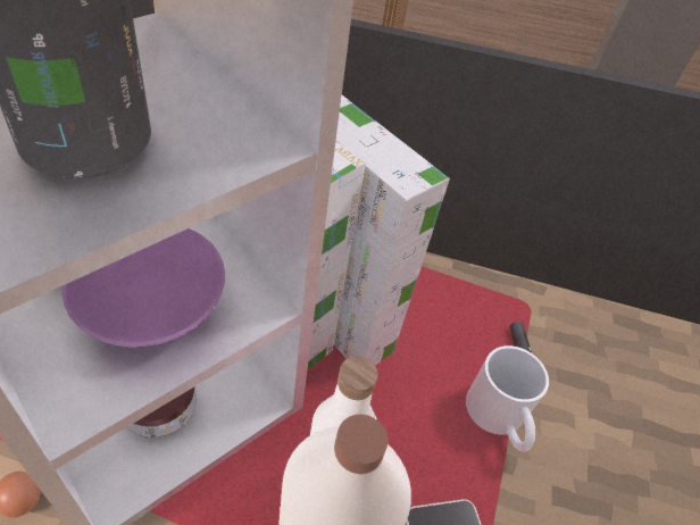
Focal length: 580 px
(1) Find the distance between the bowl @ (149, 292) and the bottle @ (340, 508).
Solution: A straight line from the bowl @ (149, 292) to the bottle @ (340, 508) would be 268 millimeters long.
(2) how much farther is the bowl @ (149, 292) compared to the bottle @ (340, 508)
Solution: How much farther the bowl @ (149, 292) is than the bottle @ (340, 508) from the camera: 160 millimeters.
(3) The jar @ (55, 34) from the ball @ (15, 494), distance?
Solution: Going straight from the jar @ (55, 34) to the ball @ (15, 494) covers 466 millimeters.
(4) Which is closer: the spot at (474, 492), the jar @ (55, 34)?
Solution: Of the spot at (474, 492) and the jar @ (55, 34), nearest the camera position is the jar @ (55, 34).
